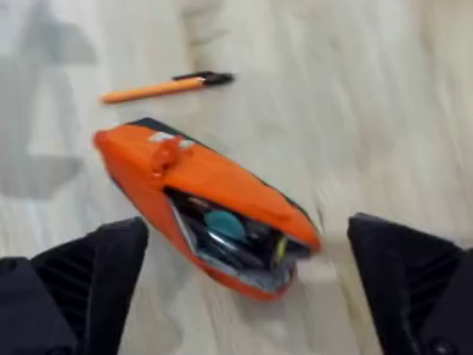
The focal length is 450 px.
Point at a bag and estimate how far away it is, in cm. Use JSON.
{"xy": [179, 184], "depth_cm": 36.5}
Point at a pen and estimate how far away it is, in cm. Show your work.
Location: (161, 89)
Edges: (100, 99), (231, 74)
Size in the image = √((231 - 100)² + (99 - 74)²) = 133 px
Physical size ≈ 14.4 cm
Depth = focal length · physical size / size in the image = 450 · 14.4 / 133 = 48.7 cm
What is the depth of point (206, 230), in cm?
40.5
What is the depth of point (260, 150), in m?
0.451
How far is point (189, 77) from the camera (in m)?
0.460
